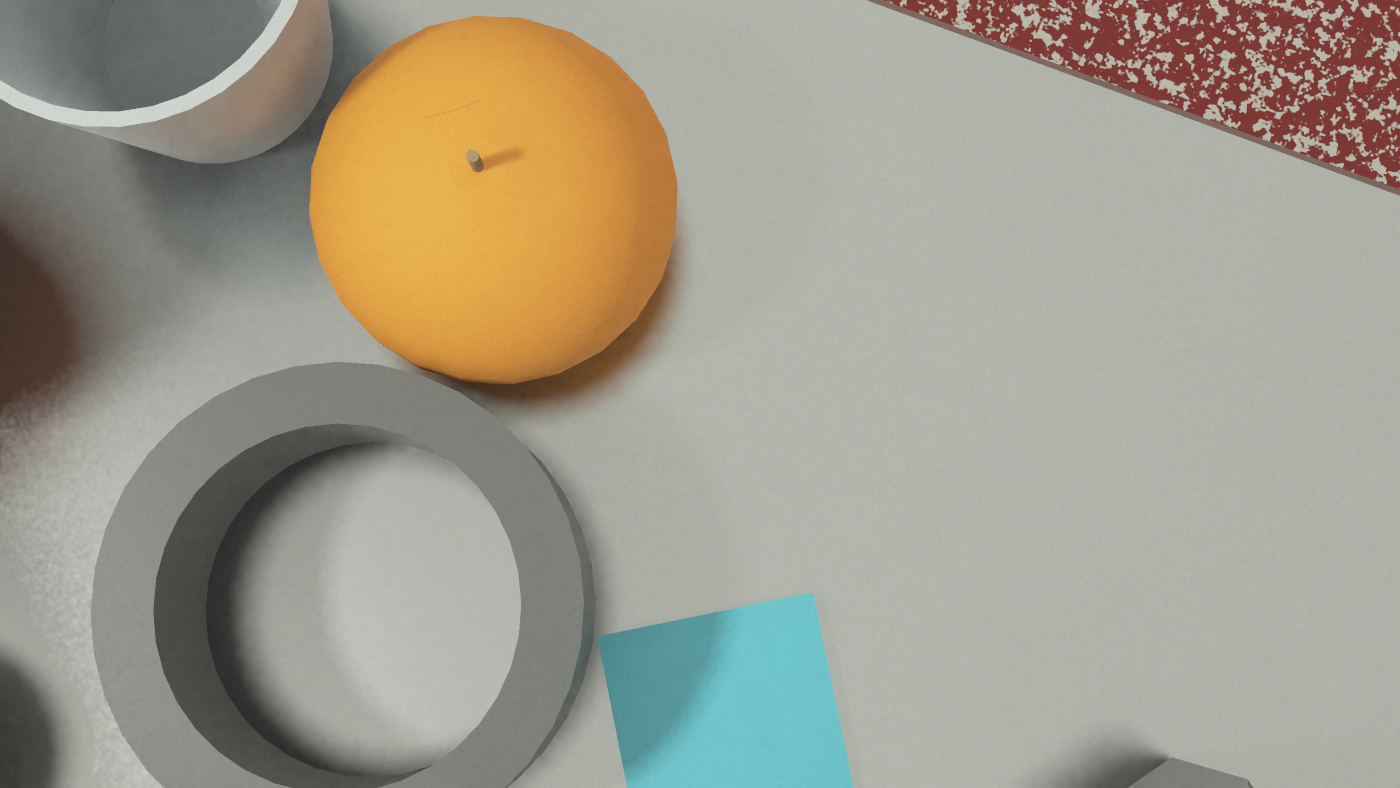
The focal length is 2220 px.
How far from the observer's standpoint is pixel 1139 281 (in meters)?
0.513

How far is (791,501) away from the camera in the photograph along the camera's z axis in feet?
1.667

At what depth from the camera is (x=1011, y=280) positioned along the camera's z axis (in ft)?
1.684

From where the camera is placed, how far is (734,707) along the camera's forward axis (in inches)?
19.68

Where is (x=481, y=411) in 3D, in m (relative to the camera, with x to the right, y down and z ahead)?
(-0.045, 0.004, 0.462)

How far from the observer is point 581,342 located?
46.4cm

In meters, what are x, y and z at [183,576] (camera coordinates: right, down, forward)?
(-0.112, 0.040, 0.482)

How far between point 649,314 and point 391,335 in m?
0.073

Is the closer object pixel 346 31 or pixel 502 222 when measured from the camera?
pixel 502 222

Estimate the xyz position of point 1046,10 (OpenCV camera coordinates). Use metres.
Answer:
(0.205, -0.227, 1.314)

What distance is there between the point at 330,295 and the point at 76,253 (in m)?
0.060

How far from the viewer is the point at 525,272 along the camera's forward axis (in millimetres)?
446

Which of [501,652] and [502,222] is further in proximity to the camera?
[501,652]

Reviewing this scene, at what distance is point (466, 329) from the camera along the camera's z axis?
452mm

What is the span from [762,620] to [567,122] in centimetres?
12.6

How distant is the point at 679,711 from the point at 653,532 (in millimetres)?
41

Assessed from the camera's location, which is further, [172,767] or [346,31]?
[346,31]

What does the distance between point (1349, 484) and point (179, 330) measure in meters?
0.271

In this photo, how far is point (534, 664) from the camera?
0.457 m

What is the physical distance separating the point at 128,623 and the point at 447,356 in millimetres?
86

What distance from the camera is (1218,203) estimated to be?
51.5 centimetres
